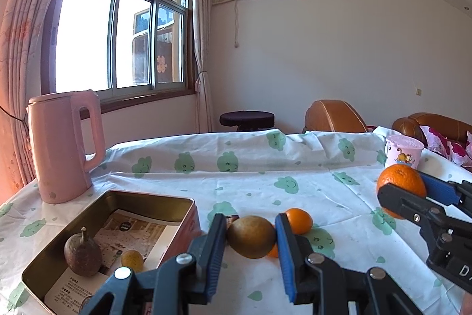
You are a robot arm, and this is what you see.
Q: Imagine someone sliding the brown pear-like fruit located at (82, 252) over to the dark fruit located at (251, 235). Right or left, in the image?
A) right
B) left
A: A) right
Q: Is the dark fruit located at (251, 235) too big across to fit between gripper fingers set to 4 cm?
A) No
B) Yes
A: A) No
